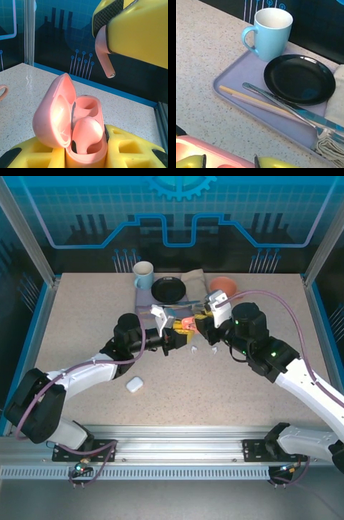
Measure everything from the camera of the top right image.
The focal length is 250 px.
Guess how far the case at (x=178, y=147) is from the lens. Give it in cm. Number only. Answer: 13.8
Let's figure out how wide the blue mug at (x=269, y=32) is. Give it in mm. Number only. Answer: 89
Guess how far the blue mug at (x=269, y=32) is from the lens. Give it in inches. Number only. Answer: 20.9
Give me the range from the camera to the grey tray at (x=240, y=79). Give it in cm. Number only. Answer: 56.2
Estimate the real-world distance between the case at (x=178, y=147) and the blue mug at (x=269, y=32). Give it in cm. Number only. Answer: 42.8
